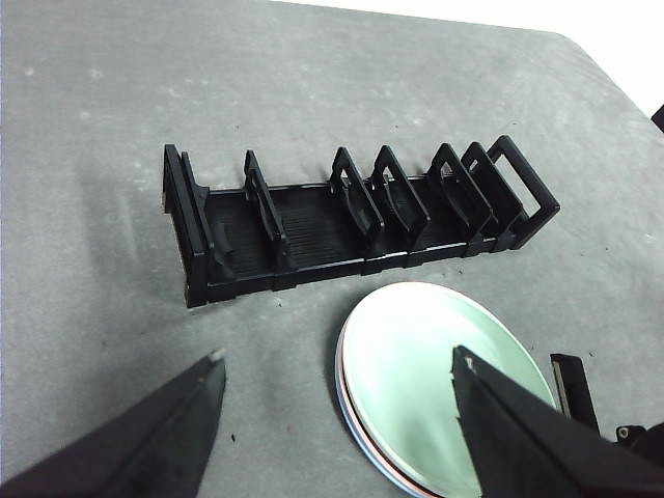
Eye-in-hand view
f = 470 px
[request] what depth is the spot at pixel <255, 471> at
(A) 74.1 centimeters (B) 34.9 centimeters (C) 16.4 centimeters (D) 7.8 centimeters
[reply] (B)
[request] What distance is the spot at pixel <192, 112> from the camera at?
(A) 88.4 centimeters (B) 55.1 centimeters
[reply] (B)
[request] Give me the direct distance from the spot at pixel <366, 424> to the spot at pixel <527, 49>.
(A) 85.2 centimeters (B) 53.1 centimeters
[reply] (A)
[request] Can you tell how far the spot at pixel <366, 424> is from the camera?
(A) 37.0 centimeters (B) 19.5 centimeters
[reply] (A)
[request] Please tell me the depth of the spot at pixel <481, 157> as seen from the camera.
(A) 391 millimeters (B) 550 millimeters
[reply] (B)
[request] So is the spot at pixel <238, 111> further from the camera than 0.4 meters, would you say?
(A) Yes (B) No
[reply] (A)
